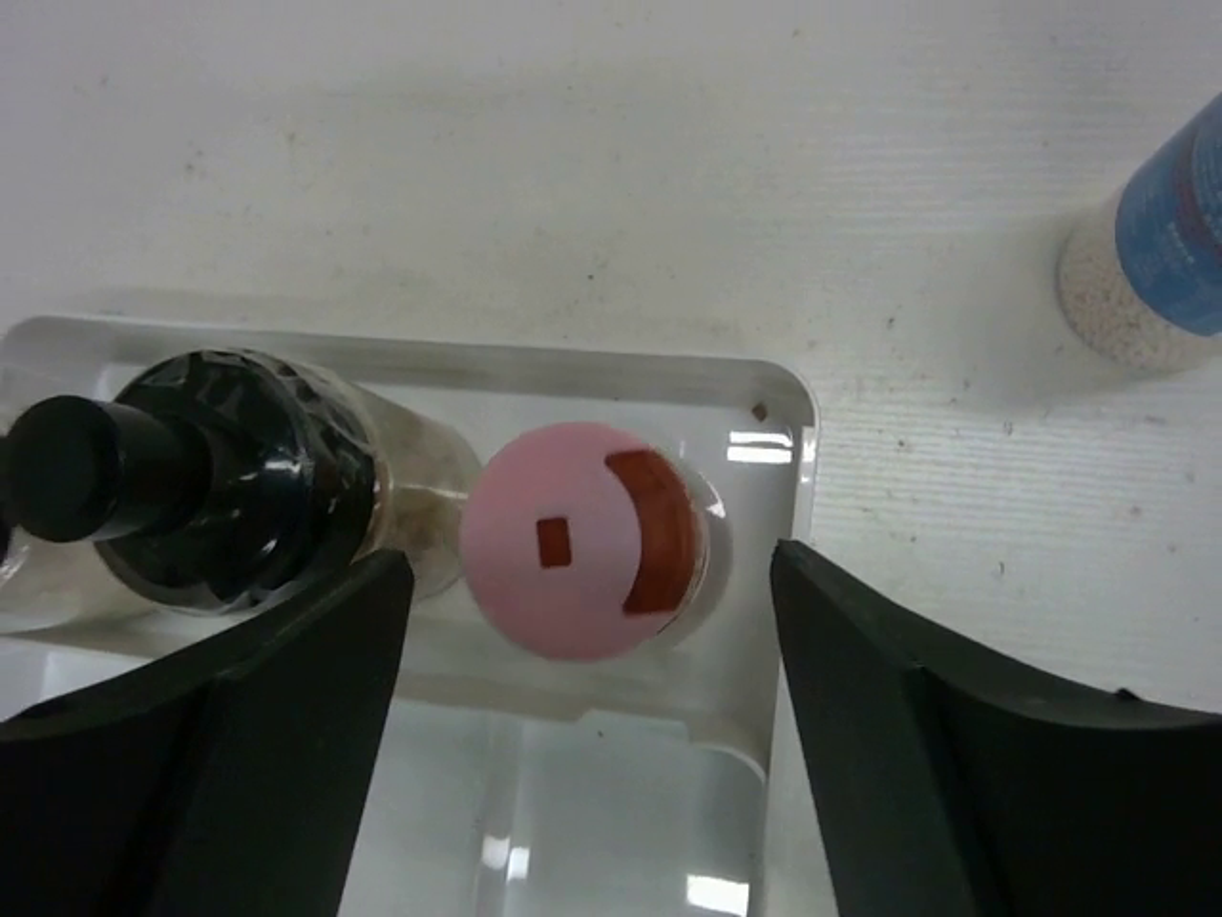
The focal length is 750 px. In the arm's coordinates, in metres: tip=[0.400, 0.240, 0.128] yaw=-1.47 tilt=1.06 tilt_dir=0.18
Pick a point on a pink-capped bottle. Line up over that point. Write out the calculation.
Pink-capped bottle: at (581, 537)
Where the gripper would land: (589, 562)
Error right in the picture ≈ -0.001 m
Error up in the picture ≈ 0.004 m
Picture right, in the arm's axes = (cos(yaw), sin(yaw)) = (cos(-1.47), sin(-1.47)) = (0.101, -0.995)
Picture up, in the arm's axes = (-sin(yaw), cos(yaw)) = (0.995, 0.101)
Move = error right · picture right + error up · picture up = -0.001 · (0.101, -0.995) + 0.004 · (0.995, 0.101) = (0.004, 0.001) m
Goal = tip + move = (0.400, 0.240) + (0.004, 0.001) = (0.404, 0.241) m
Distance to move = √(0.004² + 0.001²) = 0.004 m
Already lined up (within 0.02 m)? 0.004 < 0.02, so yes
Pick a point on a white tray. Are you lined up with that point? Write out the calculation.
White tray: at (789, 409)
Where the gripper would land: (589, 562)
Error right in the picture ≈ 0.046 m
Error up in the picture ≈ 0.051 m
Picture right, in the arm's axes = (cos(yaw), sin(yaw)) = (cos(-1.47), sin(-1.47)) = (0.101, -0.995)
Picture up, in the arm's axes = (-sin(yaw), cos(yaw)) = (0.995, 0.101)
Move = error right · picture right + error up · picture up = 0.046 · (0.101, -0.995) + 0.051 · (0.995, 0.101) = (0.055, -0.041) m
Goal = tip + move = (0.400, 0.240) + (0.055, -0.041) = (0.455, 0.199) m
Distance to move = √(0.055² + (-0.041)²) = 0.069 m
Lined up (within 0.02 m)? 0.069 ≥ 0.02, so no
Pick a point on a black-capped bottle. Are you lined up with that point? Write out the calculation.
Black-capped bottle: at (191, 486)
Where the gripper would land: (589, 562)
Error right in the picture ≈ -0.071 m
Error up in the picture ≈ 0.015 m
Picture right, in the arm's axes = (cos(yaw), sin(yaw)) = (cos(-1.47), sin(-1.47)) = (0.101, -0.995)
Picture up, in the arm's axes = (-sin(yaw), cos(yaw)) = (0.995, 0.101)
Move = error right · picture right + error up · picture up = -0.071 · (0.101, -0.995) + 0.015 · (0.995, 0.101) = (0.008, 0.072) m
Goal = tip + move = (0.400, 0.240) + (0.008, 0.072) = (0.408, 0.312) m
Distance to move = √(0.008² + 0.072²) = 0.072 m
Lined up (within 0.02 m)? 0.072 ≥ 0.02, so no
